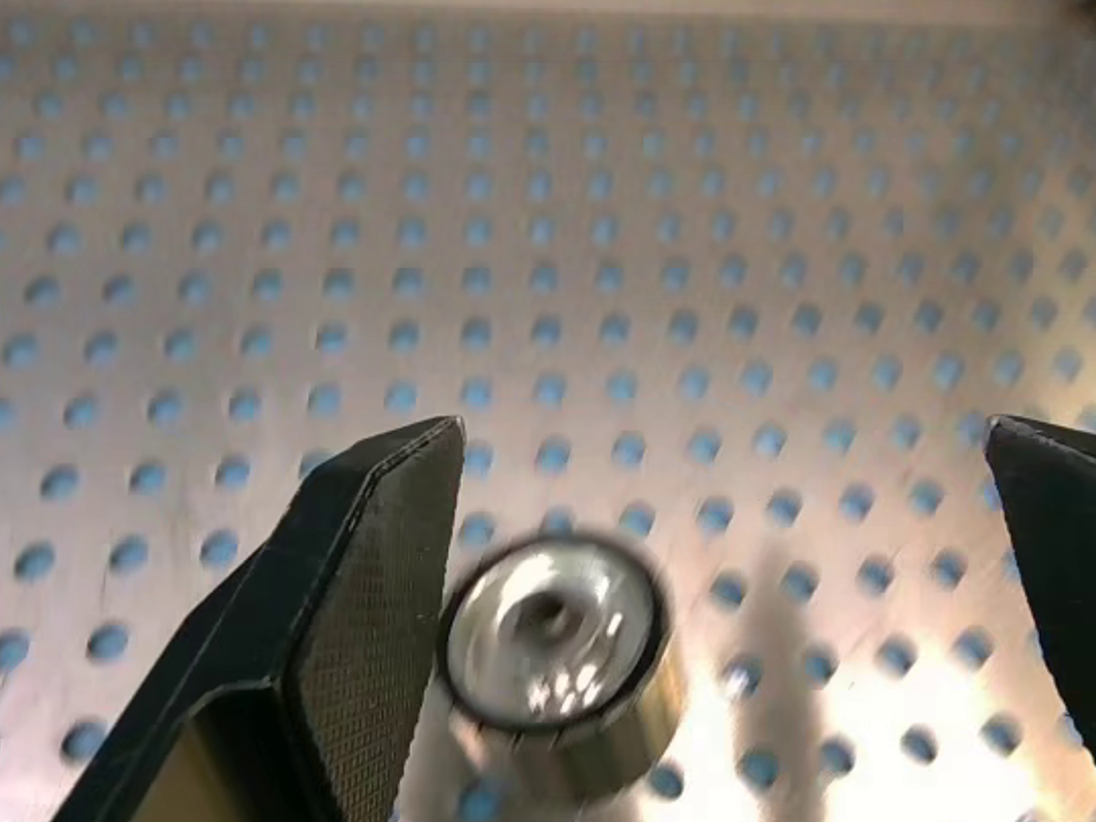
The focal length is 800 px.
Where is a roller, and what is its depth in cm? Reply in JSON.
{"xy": [561, 668], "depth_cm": 10.5}
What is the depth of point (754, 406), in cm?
17.0
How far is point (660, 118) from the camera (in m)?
0.216
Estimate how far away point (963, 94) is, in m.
0.237
